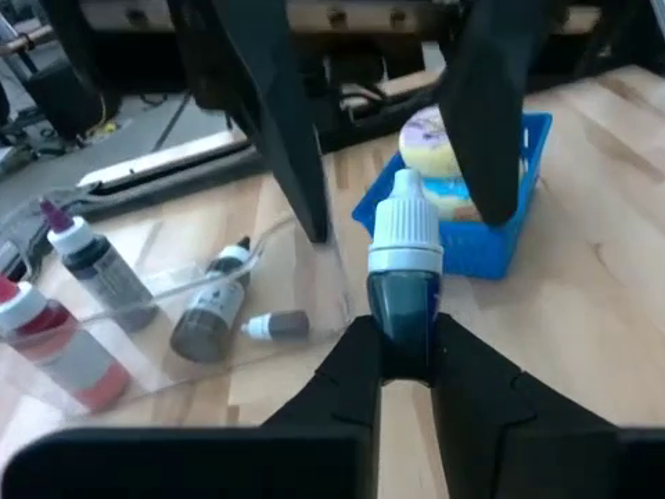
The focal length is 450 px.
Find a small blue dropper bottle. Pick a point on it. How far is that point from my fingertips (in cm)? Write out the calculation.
Where the fingertips would meet: pixel (407, 332), depth ≈ 11.0 cm
Small blue dropper bottle: pixel (406, 251), depth ≈ 9.5 cm
Ahead = object depth - fingertip depth = 9.5 - 11.0 = -1.5 cm
Right of the fingertips ≈ -0.1 cm
Down from the fingertips ≈ -2.0 cm
Total distance = sqrt(ahead^2 + right^2 + down^2) = sqrt((-1.5)^2 + (-0.1)^2 + (-2.0)^2) = 2.5 cm
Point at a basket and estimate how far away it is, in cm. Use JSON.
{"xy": [480, 244], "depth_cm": 29.0}
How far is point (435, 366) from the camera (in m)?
0.093
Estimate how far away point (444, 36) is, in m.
0.153
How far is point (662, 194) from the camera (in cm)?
33.4
